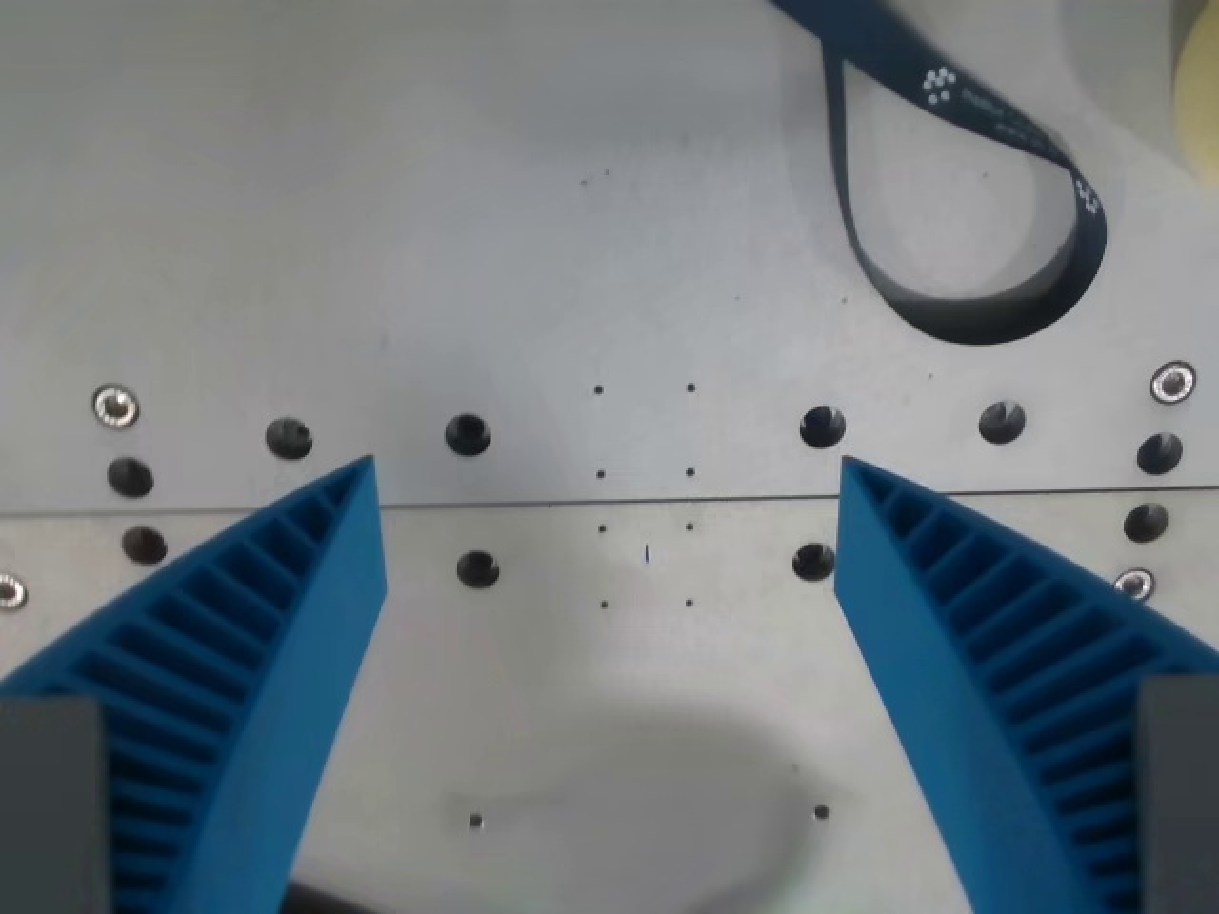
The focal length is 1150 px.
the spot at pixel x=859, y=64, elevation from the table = 17 mm
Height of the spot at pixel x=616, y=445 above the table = 0 mm
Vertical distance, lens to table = 420 mm
